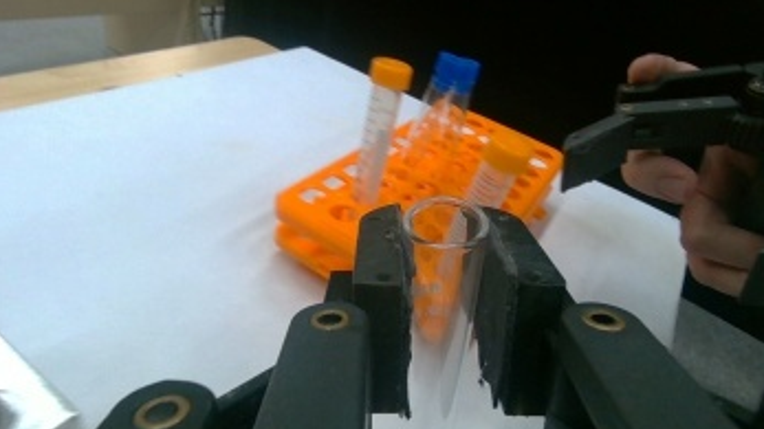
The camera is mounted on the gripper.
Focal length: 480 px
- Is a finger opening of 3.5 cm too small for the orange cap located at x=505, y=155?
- No
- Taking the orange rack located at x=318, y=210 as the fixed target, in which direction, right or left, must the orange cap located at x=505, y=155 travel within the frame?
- Left
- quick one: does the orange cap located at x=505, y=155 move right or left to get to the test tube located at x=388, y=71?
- Left
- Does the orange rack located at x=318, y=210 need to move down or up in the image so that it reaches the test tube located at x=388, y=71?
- Up
